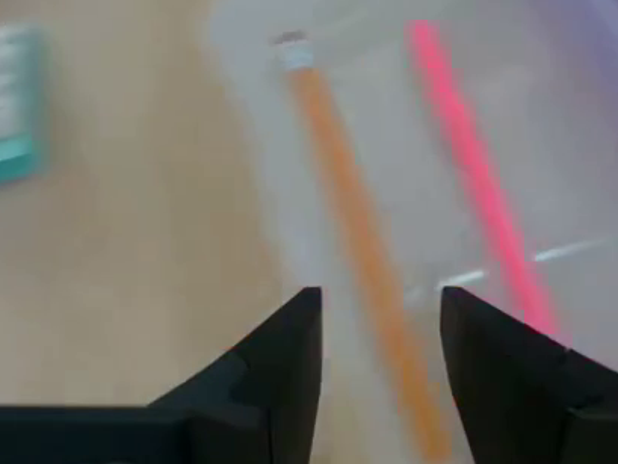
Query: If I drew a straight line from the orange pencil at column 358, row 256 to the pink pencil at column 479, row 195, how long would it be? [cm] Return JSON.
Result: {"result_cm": 5}
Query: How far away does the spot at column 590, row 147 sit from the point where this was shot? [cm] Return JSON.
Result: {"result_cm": 18}
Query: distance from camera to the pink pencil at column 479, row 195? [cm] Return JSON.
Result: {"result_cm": 19}
